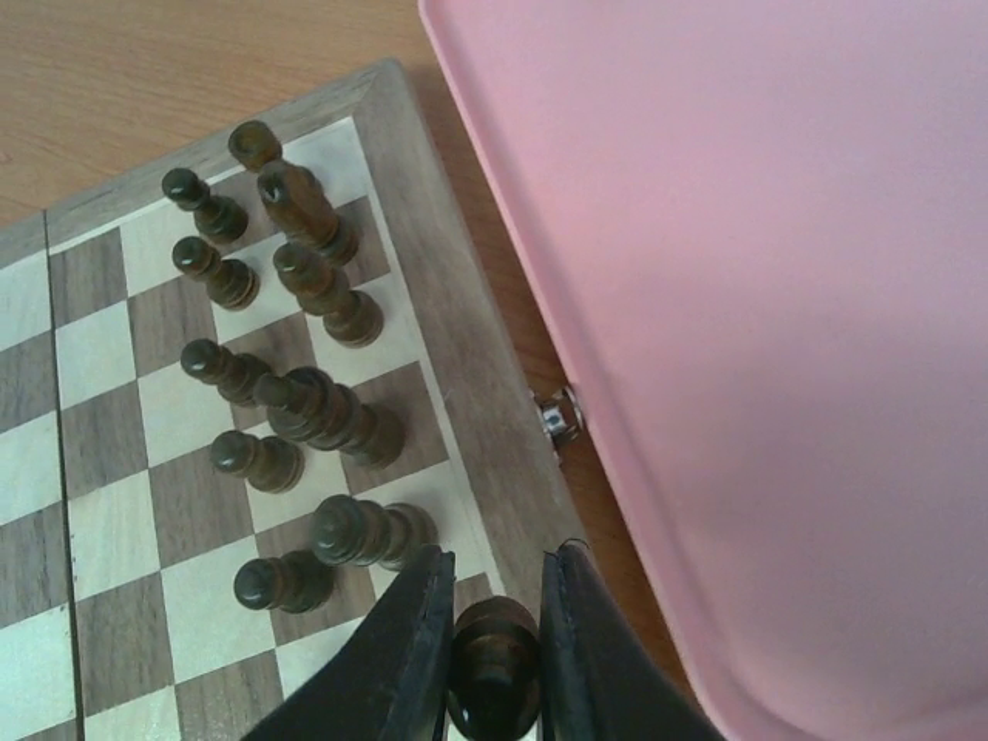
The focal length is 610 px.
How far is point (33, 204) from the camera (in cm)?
26.3
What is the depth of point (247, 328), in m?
0.190
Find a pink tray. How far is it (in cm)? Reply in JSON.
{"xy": [743, 186], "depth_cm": 19.5}
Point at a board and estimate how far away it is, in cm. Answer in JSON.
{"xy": [128, 641], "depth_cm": 16.6}
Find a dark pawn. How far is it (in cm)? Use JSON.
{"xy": [221, 219], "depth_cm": 19.4}
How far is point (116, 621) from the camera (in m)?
0.169
